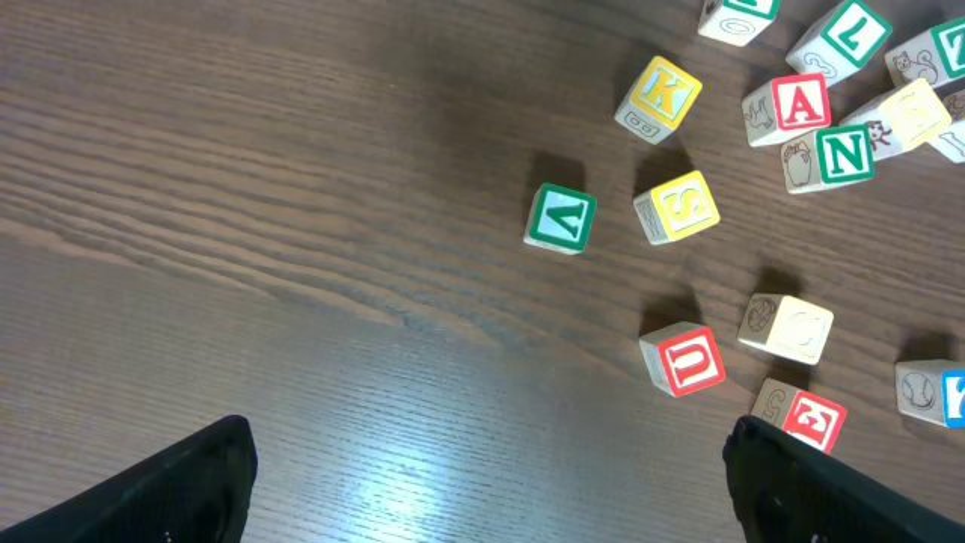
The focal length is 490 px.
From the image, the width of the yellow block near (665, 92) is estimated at 3 cm.
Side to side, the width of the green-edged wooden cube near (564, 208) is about 3 cm.
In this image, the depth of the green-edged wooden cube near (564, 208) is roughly 26 cm.
